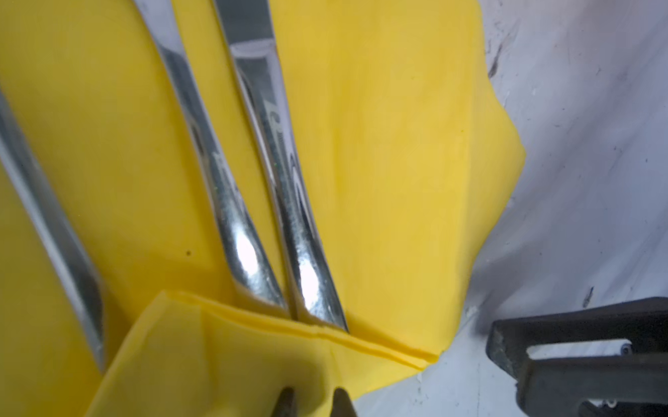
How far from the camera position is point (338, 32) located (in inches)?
3.50

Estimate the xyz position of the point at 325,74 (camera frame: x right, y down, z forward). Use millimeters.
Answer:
(-2, -32, 89)

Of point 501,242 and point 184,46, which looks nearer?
point 184,46

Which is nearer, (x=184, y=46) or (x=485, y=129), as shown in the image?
(x=184, y=46)

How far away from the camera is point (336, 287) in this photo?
0.10m

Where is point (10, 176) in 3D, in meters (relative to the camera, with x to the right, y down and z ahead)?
(-0.059, -0.005, 0.059)

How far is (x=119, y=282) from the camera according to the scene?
7.2 centimetres

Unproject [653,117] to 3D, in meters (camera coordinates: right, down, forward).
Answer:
(0.191, -0.051, 0.215)

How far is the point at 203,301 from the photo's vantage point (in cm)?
7.6

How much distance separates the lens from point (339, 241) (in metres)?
0.10

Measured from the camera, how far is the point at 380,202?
10.4 cm

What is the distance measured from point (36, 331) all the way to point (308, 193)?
0.214 feet

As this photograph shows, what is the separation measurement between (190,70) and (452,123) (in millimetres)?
77

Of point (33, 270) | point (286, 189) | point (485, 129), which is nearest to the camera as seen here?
point (33, 270)

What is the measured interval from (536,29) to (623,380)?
0.12m

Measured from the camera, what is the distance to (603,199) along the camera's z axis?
200 mm

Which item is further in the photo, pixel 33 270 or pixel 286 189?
pixel 286 189

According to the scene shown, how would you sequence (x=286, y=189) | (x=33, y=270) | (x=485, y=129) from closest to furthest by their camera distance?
(x=33, y=270)
(x=286, y=189)
(x=485, y=129)

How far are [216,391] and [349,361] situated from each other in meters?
0.04

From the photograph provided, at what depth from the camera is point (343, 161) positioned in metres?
0.10

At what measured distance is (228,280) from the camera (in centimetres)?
8.4

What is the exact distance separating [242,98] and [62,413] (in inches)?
2.99
